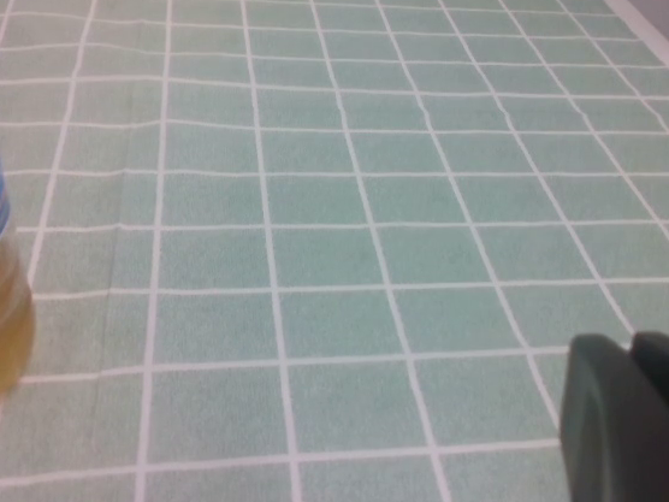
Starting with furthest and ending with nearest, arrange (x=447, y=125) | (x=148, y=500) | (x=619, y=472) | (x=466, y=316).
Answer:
(x=447, y=125), (x=466, y=316), (x=148, y=500), (x=619, y=472)

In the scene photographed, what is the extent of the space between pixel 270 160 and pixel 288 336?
13.7 centimetres

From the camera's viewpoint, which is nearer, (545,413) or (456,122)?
(545,413)

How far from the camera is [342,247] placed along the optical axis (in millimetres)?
370

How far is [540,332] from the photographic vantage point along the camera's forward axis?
0.339 metres

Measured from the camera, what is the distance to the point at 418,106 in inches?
19.35

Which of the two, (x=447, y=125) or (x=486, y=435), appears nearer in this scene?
(x=486, y=435)

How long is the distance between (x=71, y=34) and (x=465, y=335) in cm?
35.4

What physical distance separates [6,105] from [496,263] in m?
0.296

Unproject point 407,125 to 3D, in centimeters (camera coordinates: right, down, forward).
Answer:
(4.7, -8.1, 47.0)

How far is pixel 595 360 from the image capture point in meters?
0.105

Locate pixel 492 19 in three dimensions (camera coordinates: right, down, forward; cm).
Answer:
(13.4, -19.5, 61.8)

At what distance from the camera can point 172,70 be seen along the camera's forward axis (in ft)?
1.612

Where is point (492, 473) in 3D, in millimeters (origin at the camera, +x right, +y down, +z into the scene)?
(60, 85, 277)

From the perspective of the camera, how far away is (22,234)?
35.2cm

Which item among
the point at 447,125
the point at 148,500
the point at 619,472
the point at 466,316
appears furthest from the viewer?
the point at 447,125

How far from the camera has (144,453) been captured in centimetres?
26.8

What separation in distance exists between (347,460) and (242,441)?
40mm

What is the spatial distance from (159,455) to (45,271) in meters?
0.114

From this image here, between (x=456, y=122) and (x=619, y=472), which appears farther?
(x=456, y=122)

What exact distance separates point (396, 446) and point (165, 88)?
0.961ft

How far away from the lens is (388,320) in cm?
33.4

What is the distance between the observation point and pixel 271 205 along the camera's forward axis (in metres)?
0.391
